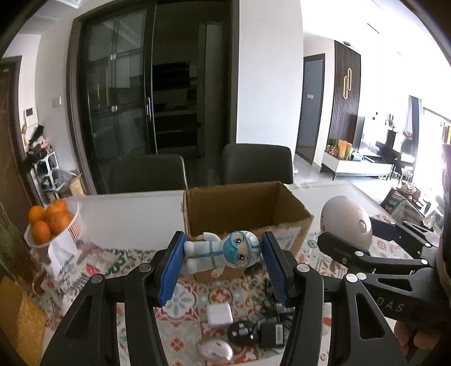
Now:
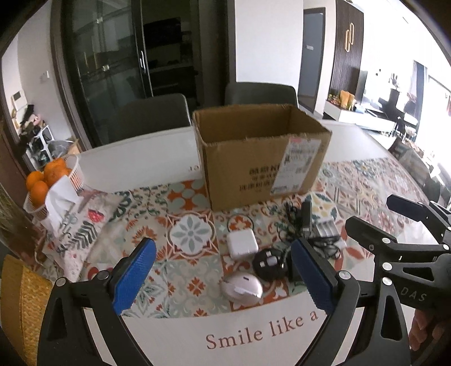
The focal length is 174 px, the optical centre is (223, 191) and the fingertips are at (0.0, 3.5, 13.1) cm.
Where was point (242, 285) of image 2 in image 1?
[215, 349]
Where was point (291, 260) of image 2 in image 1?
[261, 331]
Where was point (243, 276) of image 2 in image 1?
[216, 342]
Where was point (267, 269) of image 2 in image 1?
[239, 338]
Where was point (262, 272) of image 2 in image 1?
[234, 339]
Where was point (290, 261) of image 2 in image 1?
[260, 332]
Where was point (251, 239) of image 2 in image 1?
[227, 312]
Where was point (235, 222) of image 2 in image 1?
[215, 294]
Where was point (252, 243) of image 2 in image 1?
[228, 316]
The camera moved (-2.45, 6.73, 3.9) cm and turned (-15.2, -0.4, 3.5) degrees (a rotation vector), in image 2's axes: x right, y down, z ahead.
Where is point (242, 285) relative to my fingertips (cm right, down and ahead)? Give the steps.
Same point in image 1: (215, 349)
Lens distortion: too large to triangulate
Estimated depth ≈ 21.8 cm
Right of the camera ≈ 2.6 cm
Down from the camera ≈ 13.2 cm
Offset = (right, down, depth) - fingertips = (2.6, 13.2, 21.8) - (0.0, 3.5, 13.1) = (2.6, 9.7, 8.7) cm
Between the fingers? no
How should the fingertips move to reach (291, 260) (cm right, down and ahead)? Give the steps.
Same point in image 1: (261, 331)
Lens distortion: too large to triangulate
Estimated depth ≈ 24.0 cm
Right of the camera ≈ 10.5 cm
Down from the camera ≈ 10.7 cm
Offset = (right, down, depth) - fingertips = (10.5, 10.7, 24.0) - (0.0, 3.5, 13.1) = (10.5, 7.2, 10.9) cm
Between the fingers? no
